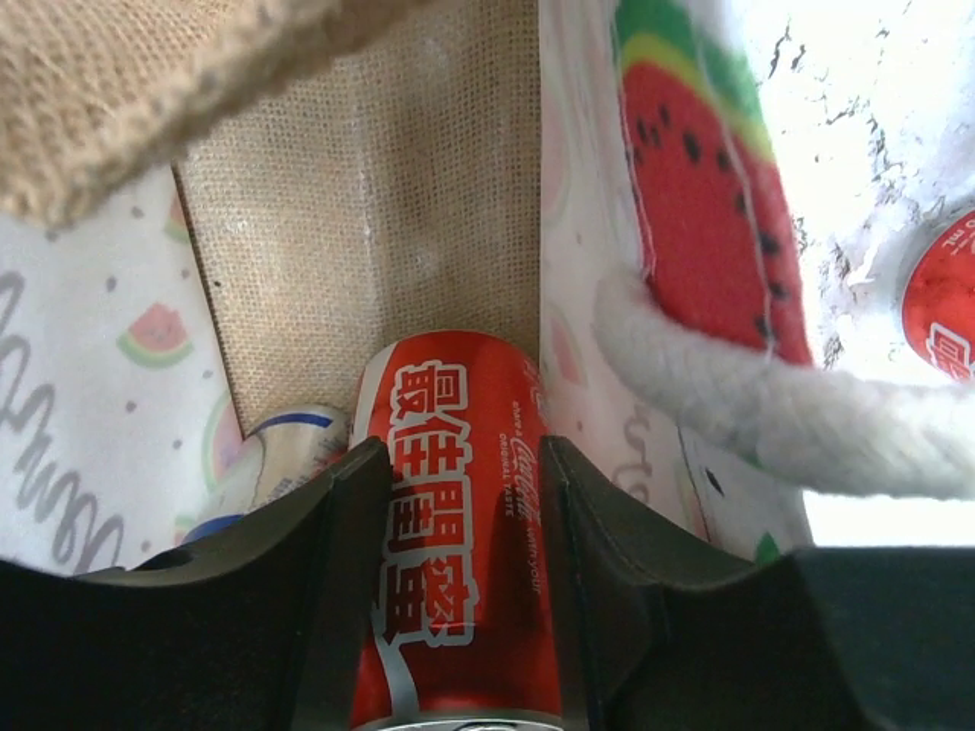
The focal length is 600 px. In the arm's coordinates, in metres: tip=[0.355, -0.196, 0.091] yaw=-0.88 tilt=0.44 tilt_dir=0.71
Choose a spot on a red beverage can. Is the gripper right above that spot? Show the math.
Red beverage can: at (459, 655)
Spot straight below the gripper: (464, 447)
Gap right in the picture ≈ 0.001 m
Gap up in the picture ≈ -0.021 m
Picture right, in the arm's axes = (cos(yaw), sin(yaw)) = (cos(-0.88), sin(-0.88)) = (0.637, -0.771)
Picture up, in the arm's axes = (-sin(yaw), cos(yaw)) = (0.771, 0.637)
Move = gap right × picture right + gap up × picture up = 0.001 × (0.637, -0.771) + (-0.021) × (0.771, 0.637) = (-0.016, -0.014) m
Goal = tip + move = (0.355, -0.196) + (-0.016, -0.014) = (0.339, -0.210) m
Distance to move = √((-0.016)² + (-0.014)²) = 0.021 m
Lined up (within 0.02 m)? 0.021 ≥ 0.02, so no
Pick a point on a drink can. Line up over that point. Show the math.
Drink can: at (296, 442)
Spot straight below the gripper: (464, 447)
Gap right in the picture ≈ -0.060 m
Gap up in the picture ≈ -0.027 m
Picture right, in the arm's axes = (cos(yaw), sin(yaw)) = (cos(-0.88), sin(-0.88)) = (0.637, -0.771)
Picture up, in the arm's axes = (-sin(yaw), cos(yaw)) = (0.771, 0.637)
Move = gap right × picture right + gap up × picture up = -0.060 × (0.637, -0.771) + (-0.027) × (0.771, 0.637) = (-0.059, 0.029) m
Goal = tip + move = (0.355, -0.196) + (-0.059, 0.029) = (0.296, -0.167) m
Distance to move = √((-0.059)² + 0.029²) = 0.066 m
Already lined up (within 0.02 m)? 0.066 ≥ 0.02, so no
